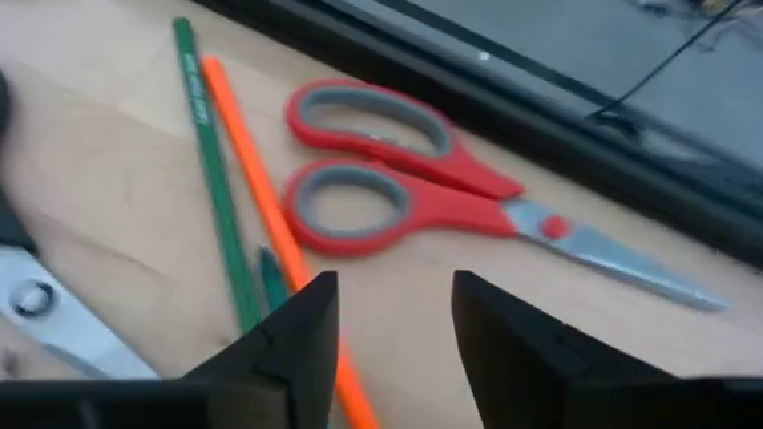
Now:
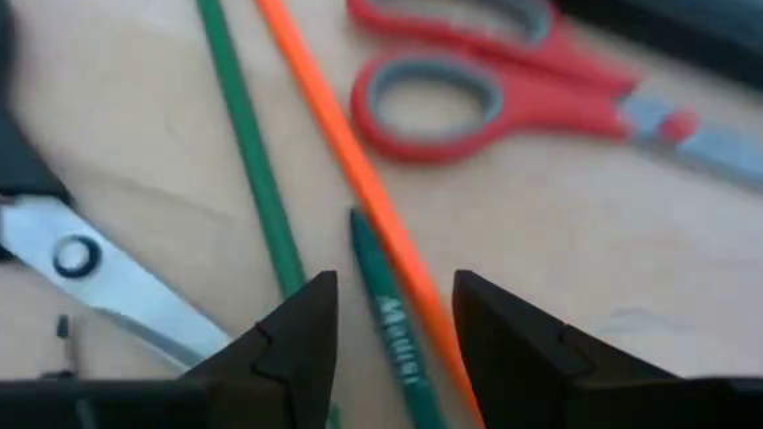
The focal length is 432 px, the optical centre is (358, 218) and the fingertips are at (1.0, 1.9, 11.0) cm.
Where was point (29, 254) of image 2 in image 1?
out of view
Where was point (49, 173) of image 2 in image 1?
[21, 228]
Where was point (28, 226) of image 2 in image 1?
out of view
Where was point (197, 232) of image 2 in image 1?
[144, 288]
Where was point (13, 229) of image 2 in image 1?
out of view
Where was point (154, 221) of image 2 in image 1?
[108, 276]
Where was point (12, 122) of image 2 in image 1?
out of view
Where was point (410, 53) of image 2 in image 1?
[336, 164]
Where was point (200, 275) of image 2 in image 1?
[141, 327]
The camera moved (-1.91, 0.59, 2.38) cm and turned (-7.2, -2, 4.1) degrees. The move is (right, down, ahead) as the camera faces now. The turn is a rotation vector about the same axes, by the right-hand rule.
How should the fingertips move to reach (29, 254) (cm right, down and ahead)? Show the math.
In image 1: out of view, so can't triangulate
Depth by eye ≈ 10.8 cm
Right of the camera = (x - centre x) × depth / focal length = (29 - 358) × 10.8 / 432 = -8.2 cm
Down from the camera = (y - centre y) × depth / focal length = (254 - 218) × 10.8 / 432 = 0.9 cm
Offset = (right, down, depth) - fingertips = (-8.2, 0.9, 10.8) - (1.0, 1.9, 11.0) = (-9.2, -1.0, -0.2) cm
Is that point where the fingertips would close? no
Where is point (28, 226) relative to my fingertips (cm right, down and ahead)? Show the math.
In image 1: out of view, so can't triangulate
Depth by eye ≈ 11.0 cm
Right of the camera = (x - centre x) × depth / focal length = (28 - 358) × 11.0 / 432 = -8.4 cm
Down from the camera = (y - centre y) × depth / focal length = (226 - 218) × 11.0 / 432 = 0.2 cm
Offset = (right, down, depth) - fingertips = (-8.4, 0.2, 11.0) - (1.0, 1.9, 11.0) = (-9.4, -1.7, 0.0) cm
Is that point where the fingertips would close? no
